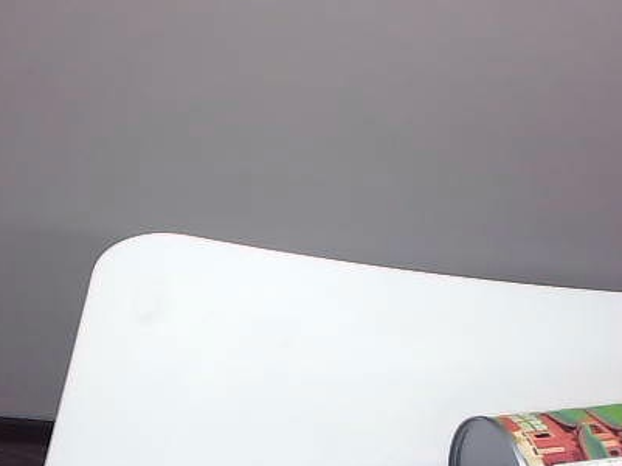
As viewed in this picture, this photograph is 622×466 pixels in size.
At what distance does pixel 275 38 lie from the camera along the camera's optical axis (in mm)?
726

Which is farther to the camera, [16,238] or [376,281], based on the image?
[16,238]

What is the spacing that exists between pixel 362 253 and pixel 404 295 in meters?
0.453

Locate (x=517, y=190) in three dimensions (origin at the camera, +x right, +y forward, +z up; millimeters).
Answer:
(248, 866, 51)

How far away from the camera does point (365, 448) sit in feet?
1.164

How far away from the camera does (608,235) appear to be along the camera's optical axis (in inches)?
36.18

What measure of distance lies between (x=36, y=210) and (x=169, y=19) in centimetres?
29.9

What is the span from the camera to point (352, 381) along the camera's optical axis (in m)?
0.392

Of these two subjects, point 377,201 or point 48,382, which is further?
point 48,382

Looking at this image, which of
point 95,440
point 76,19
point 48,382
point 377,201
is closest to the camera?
point 95,440

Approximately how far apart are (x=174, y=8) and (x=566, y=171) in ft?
1.592

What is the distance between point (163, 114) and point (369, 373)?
469mm

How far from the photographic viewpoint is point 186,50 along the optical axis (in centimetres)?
72.8

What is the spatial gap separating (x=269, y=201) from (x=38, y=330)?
0.390 metres

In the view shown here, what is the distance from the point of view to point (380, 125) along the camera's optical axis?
2.611ft

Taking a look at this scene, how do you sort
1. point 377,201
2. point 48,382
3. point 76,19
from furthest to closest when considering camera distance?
point 48,382, point 377,201, point 76,19

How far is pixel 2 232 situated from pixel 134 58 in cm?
29.9

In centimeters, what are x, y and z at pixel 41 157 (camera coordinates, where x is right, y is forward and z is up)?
(-30.9, 79.8, 8.6)

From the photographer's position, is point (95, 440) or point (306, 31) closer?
point (95, 440)

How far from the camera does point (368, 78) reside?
2.494ft

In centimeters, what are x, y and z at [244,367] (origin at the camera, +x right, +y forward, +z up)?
(-3.7, 38.6, -7.5)

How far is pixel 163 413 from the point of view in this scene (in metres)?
0.349

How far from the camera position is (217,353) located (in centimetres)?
39.0
